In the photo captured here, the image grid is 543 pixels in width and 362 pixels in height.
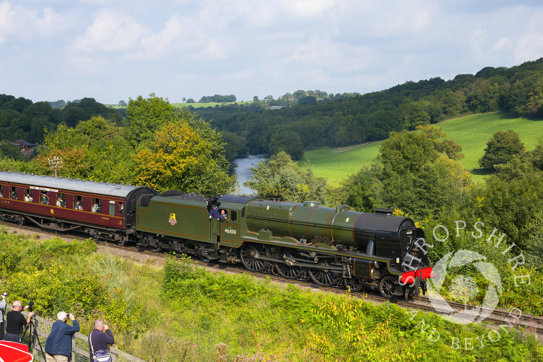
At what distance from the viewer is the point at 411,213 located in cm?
4712

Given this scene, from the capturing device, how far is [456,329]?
1273cm

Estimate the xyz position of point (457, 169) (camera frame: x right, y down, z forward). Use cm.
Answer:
(3223, -194, 7150)

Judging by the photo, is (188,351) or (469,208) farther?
(469,208)

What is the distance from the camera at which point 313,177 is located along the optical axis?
3881 centimetres

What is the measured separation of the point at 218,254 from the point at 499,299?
13.5m

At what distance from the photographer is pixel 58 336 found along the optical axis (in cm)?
947

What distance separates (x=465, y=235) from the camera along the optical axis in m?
20.0

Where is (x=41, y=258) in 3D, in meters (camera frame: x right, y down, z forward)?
(-10.89, 3.67, 19.53)

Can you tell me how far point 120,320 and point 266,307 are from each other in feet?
16.7

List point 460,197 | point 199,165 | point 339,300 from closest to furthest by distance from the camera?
point 339,300 < point 199,165 < point 460,197

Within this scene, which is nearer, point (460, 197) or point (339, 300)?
point (339, 300)

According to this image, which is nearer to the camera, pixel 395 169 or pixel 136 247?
pixel 136 247

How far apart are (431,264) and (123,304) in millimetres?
13182

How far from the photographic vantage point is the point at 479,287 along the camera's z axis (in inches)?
679

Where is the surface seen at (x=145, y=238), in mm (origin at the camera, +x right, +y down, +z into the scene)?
(-7549, 3439, 24781)

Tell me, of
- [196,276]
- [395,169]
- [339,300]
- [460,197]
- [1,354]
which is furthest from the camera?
[395,169]

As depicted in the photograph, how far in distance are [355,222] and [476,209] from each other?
50.6ft

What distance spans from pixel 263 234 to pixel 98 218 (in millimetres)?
11993

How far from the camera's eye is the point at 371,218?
17.6m

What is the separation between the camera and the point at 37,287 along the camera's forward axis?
12414 mm

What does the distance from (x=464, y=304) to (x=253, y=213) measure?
1010 cm

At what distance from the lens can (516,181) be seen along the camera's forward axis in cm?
2844
